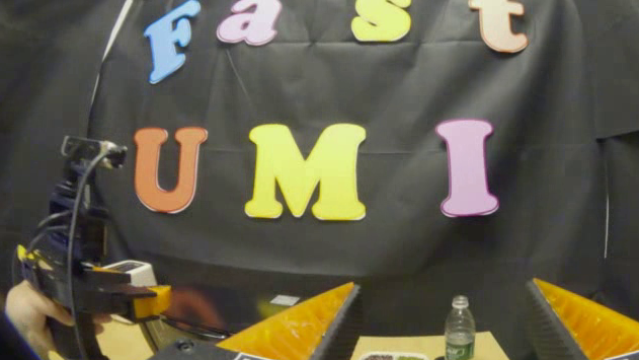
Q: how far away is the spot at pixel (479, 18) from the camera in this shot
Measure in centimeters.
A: 86.8
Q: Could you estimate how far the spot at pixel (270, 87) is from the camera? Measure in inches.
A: 40.1
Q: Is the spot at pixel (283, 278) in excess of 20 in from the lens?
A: Yes.
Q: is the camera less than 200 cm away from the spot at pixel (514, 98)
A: Yes.
